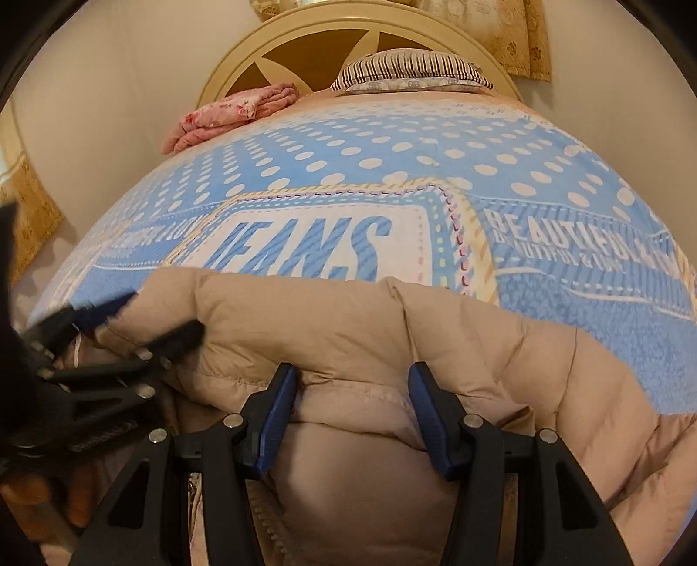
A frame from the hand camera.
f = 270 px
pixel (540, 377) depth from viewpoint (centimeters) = 8.7
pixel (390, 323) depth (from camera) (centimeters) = 10.8
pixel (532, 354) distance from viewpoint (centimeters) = 9.3
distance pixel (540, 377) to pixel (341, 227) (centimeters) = 18.6
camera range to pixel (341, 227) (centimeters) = 22.2
